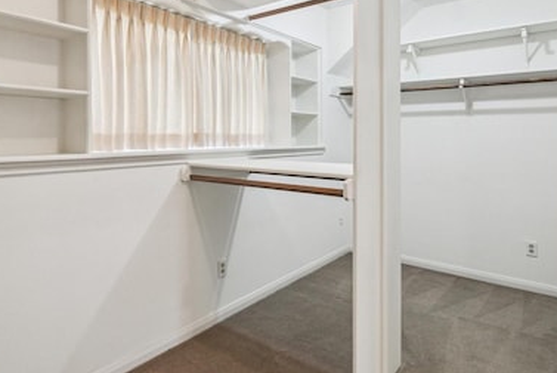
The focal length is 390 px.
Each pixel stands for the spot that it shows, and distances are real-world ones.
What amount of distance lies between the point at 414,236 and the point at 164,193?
110 inches

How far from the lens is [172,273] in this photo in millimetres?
2419

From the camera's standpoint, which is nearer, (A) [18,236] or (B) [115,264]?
(A) [18,236]

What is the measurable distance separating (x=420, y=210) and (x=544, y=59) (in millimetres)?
1696

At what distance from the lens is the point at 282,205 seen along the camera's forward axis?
341 centimetres

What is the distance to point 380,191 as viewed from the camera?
79.3 inches

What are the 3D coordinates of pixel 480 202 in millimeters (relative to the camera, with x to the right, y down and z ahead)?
(1831, 116, 3797)

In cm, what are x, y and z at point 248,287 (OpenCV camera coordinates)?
(-25, 77, 310)

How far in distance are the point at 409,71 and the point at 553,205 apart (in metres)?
1.68

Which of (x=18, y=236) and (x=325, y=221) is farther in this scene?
(x=325, y=221)

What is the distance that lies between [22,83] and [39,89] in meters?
0.23

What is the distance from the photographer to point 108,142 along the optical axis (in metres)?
2.05

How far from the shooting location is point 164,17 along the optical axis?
2260mm

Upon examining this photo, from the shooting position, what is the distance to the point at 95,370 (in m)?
2.03

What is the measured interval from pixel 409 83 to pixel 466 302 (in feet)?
6.52

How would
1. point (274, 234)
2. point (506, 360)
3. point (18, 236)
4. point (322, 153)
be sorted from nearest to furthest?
point (18, 236) → point (506, 360) → point (274, 234) → point (322, 153)

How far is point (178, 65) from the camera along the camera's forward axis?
94.1 inches

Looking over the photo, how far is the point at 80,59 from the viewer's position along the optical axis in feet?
6.03

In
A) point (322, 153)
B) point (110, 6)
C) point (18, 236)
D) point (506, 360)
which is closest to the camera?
point (18, 236)

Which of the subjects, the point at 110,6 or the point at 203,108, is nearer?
the point at 110,6

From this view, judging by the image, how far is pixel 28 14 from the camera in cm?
175

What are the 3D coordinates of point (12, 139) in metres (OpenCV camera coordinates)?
(-1.29, -0.23, 1.73)

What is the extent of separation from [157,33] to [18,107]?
904 mm
